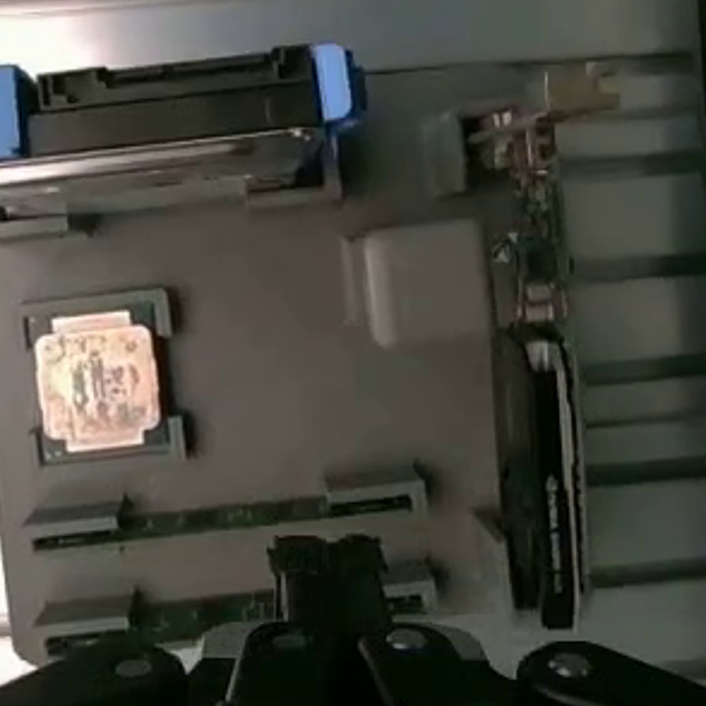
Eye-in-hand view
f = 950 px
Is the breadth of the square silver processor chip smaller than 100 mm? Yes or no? yes
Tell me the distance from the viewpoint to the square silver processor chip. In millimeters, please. 343
